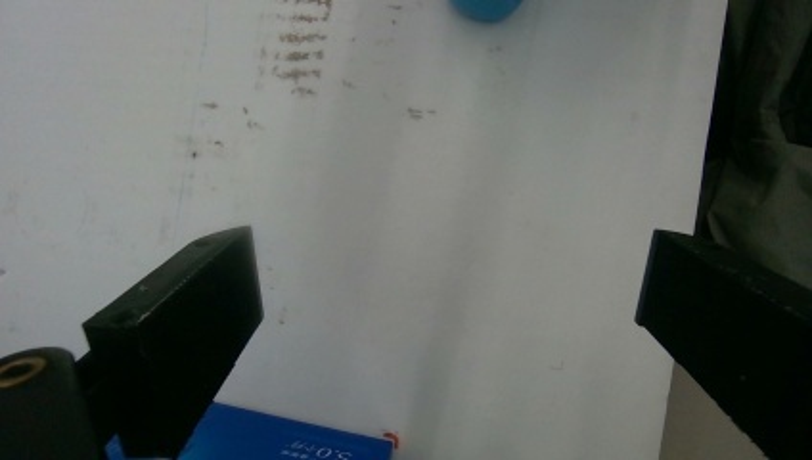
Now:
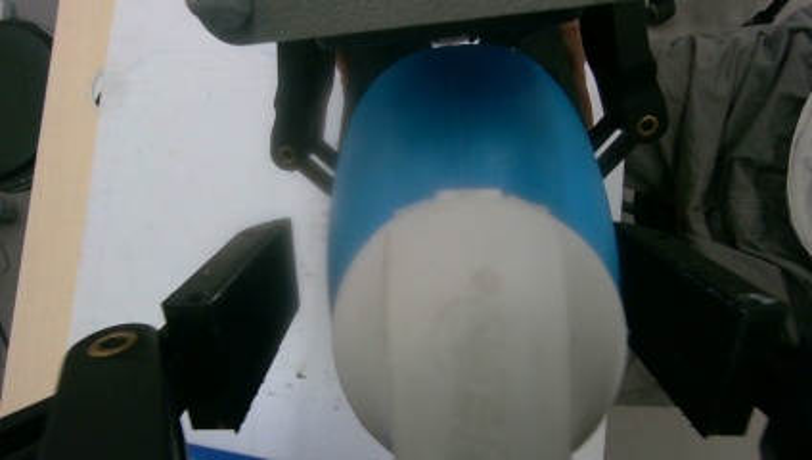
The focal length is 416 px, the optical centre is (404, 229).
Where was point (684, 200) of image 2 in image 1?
[757, 94]
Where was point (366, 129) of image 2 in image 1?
moved
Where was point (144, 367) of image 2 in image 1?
on the gripper
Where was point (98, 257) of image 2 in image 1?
out of view
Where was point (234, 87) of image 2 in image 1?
out of view
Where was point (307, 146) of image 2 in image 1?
moved
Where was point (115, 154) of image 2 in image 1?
out of view
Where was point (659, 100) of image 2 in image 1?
moved
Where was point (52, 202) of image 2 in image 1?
out of view
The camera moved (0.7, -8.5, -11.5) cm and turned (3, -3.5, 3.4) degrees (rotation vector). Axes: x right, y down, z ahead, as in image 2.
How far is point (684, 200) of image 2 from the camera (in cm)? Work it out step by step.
Same point in image 1: (757, 94)
Lens distortion: small
Without the rotation = (757, 94) rotated by (-3, 3.5, -3.4) degrees = (788, 89)
Shift in y = 89 - 200 = -111 px
Pixels from centre = 89 - 229 = -140 px
Depth = (focal length × move down - pixels from centre × move ahead) / shift = (416 × (-8.5) - (-140) × (-11.5)) / (-111) = (-3536 - 1610) / (-111) = -5146 / (-111) = 46.4 cm
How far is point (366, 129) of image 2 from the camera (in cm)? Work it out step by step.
Same point in image 1: it moved, so can't triangulate
Estimated depth ≈ 6.5 cm
